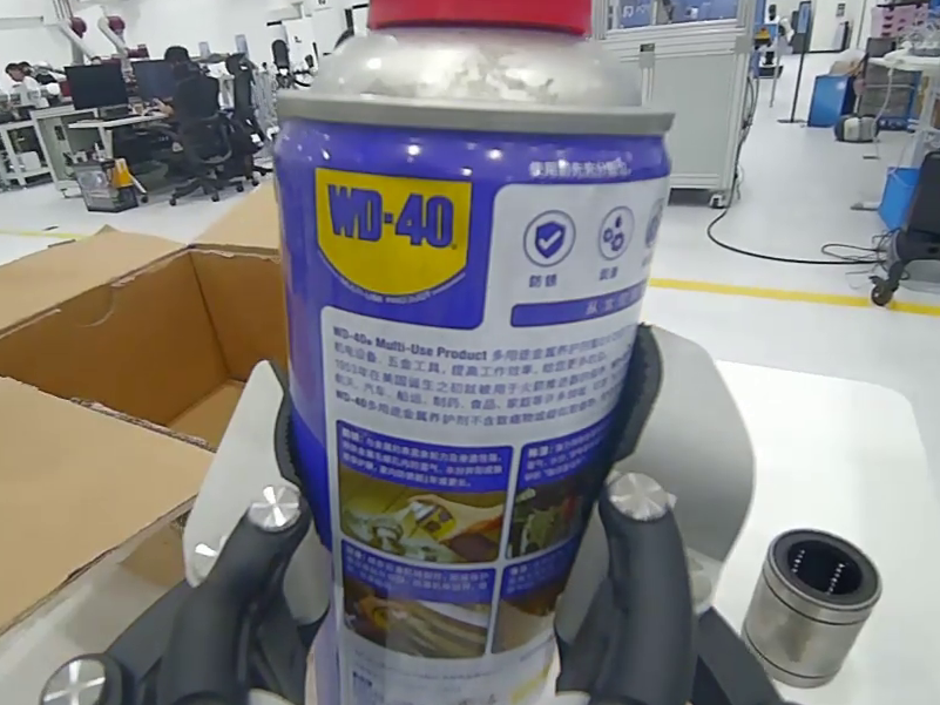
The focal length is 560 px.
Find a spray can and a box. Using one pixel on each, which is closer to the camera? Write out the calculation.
Spray can: at (464, 298), depth ≈ 7.3 cm
Box: at (58, 372), depth ≈ 44.7 cm
Compare the depths: 7.3 < 44.7
Answer: spray can
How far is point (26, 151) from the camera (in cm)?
495.0
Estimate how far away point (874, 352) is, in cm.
169.0
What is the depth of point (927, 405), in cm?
144.3
